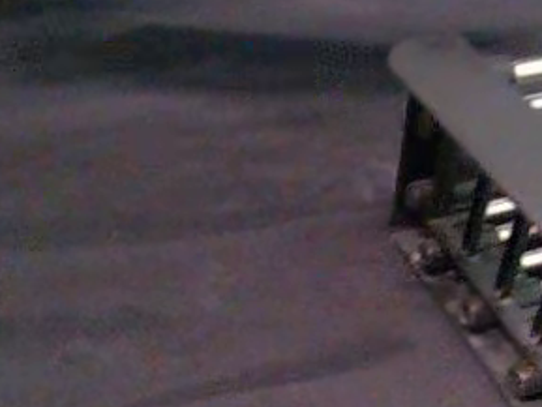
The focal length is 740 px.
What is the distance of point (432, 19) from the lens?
1.569 feet

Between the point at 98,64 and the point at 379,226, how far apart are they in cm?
20.1

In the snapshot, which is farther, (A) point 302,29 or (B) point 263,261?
(A) point 302,29

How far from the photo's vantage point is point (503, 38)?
1.500 feet

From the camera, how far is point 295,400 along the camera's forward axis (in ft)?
0.80

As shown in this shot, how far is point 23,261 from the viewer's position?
0.30m

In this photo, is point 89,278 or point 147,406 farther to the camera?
point 89,278

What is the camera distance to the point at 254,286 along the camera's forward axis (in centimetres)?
28.8

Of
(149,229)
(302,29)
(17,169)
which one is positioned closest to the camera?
(149,229)

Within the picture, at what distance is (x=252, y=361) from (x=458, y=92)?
0.11 metres

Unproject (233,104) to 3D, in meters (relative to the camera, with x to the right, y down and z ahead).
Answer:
(-0.019, -0.051, 0.396)

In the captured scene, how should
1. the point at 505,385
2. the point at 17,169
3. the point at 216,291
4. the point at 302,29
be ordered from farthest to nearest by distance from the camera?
the point at 302,29, the point at 17,169, the point at 216,291, the point at 505,385

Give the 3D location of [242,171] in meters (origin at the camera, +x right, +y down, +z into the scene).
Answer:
(-0.013, -0.014, 0.348)

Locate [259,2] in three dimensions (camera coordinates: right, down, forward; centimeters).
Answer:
(-0.7, -12.9, 49.7)

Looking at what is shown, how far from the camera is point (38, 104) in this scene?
396 mm

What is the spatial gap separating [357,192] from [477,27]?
19.3 cm

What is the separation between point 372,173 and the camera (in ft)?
1.14

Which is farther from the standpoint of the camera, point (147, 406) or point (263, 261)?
point (263, 261)

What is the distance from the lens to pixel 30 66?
429 mm

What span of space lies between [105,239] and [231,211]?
0.178ft

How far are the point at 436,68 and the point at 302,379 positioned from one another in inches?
4.43

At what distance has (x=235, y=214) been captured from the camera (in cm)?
32.2
